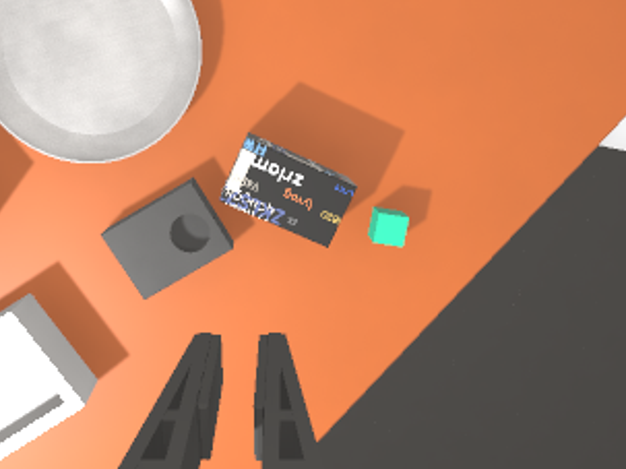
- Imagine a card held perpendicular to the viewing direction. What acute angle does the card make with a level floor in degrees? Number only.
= 16
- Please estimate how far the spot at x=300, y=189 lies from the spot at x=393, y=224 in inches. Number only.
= 2.6
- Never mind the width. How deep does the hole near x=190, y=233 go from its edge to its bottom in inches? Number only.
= 0.4
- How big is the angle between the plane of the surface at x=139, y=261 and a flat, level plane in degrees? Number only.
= 0
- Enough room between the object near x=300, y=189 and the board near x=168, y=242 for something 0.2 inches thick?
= yes
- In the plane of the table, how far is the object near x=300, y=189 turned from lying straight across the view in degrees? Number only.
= 25
